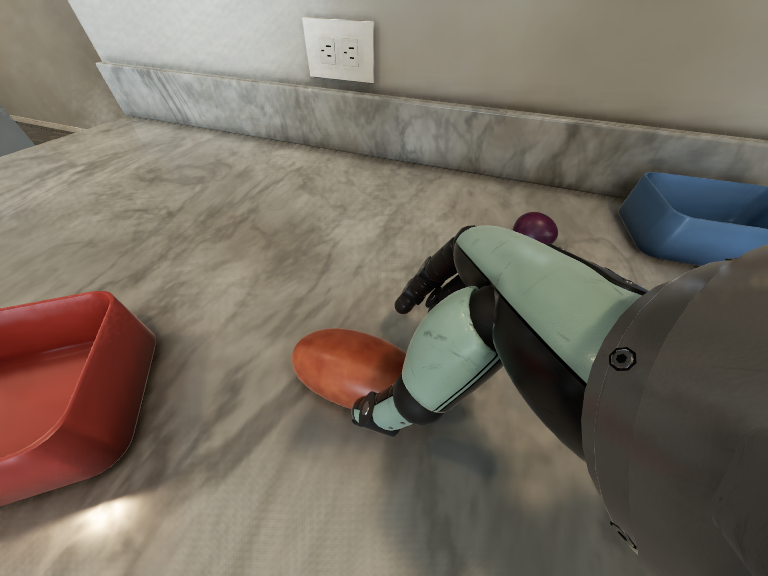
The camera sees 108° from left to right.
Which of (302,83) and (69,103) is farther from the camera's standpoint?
(69,103)

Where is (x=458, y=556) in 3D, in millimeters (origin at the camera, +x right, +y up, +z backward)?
(44, -157, -163)

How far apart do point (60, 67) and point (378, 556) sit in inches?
165.77

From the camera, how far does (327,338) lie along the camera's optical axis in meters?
0.210

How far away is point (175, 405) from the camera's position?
0.714 feet

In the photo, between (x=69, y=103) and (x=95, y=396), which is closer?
(x=95, y=396)

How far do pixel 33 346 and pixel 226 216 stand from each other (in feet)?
0.755

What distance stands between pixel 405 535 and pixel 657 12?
1.909 feet

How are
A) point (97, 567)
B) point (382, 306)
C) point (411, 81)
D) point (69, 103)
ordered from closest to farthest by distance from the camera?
1. point (97, 567)
2. point (382, 306)
3. point (411, 81)
4. point (69, 103)

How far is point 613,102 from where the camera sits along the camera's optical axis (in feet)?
1.276

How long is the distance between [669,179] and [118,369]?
2.113ft

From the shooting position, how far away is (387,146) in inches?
20.19

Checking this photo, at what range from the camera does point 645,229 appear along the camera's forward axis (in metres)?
0.351

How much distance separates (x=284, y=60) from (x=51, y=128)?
448.6 cm

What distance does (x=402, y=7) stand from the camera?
392 millimetres

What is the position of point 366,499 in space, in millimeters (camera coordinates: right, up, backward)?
(-11, -137, -181)

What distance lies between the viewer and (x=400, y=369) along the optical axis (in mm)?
193

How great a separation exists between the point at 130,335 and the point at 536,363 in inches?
11.08

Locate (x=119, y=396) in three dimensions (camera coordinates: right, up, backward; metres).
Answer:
(-0.184, -0.076, -0.194)

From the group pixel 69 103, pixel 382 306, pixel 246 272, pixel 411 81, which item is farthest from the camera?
pixel 69 103

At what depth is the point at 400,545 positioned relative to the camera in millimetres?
166

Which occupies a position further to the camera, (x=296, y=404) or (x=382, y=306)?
(x=382, y=306)

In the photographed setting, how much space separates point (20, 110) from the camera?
3.020m
